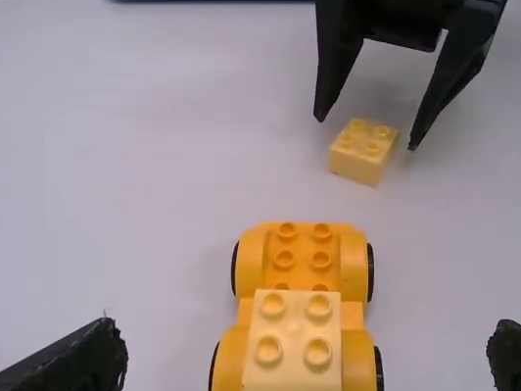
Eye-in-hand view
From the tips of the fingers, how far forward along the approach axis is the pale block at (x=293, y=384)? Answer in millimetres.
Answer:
13 mm.
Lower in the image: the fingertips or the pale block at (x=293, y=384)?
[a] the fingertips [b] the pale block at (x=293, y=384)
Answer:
[b]
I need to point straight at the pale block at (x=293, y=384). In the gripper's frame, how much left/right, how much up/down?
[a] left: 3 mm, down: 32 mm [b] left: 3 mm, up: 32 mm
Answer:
[a]
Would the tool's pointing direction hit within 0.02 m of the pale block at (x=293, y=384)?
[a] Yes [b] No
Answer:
[b]
